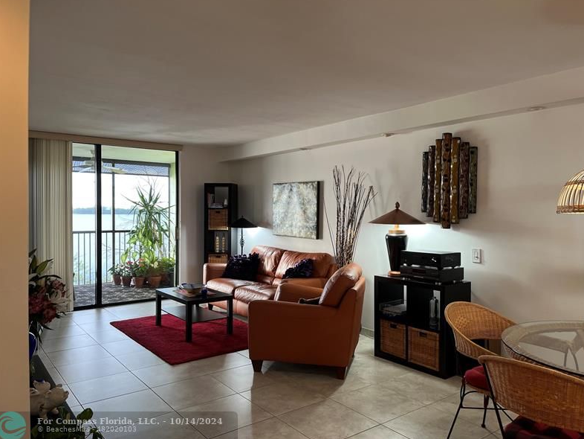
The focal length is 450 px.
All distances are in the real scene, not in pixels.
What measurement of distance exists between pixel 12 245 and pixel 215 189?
5.86 m

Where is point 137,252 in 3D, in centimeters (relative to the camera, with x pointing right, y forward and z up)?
(-249, 726, -53)

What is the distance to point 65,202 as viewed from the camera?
20.3 feet

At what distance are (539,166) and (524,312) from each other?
1222 mm

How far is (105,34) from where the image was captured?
264 cm

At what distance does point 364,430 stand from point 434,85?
2650 mm

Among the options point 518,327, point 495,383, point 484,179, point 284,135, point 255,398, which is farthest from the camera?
point 284,135

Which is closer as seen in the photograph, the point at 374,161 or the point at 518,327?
the point at 518,327

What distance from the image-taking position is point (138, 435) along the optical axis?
2887mm

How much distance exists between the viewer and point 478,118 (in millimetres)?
4011

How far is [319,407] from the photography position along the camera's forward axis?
331 cm

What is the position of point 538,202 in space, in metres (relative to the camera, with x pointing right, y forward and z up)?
(2.03, 3.70, 0.14)

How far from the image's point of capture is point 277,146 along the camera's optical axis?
6282 millimetres

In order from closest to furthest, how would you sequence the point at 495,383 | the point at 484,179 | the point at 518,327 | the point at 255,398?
1. the point at 495,383
2. the point at 518,327
3. the point at 255,398
4. the point at 484,179

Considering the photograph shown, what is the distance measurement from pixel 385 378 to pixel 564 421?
2.07 meters

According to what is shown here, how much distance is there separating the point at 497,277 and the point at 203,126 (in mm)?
3661

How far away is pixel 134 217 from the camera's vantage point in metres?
7.15

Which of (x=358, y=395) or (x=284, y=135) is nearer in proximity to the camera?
(x=358, y=395)

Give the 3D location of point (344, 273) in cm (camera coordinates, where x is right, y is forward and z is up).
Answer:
(45, 384, -46)

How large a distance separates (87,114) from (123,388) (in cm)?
288

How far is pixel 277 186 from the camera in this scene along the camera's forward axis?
666cm

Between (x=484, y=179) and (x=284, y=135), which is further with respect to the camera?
(x=284, y=135)

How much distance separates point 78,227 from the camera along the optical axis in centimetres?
656
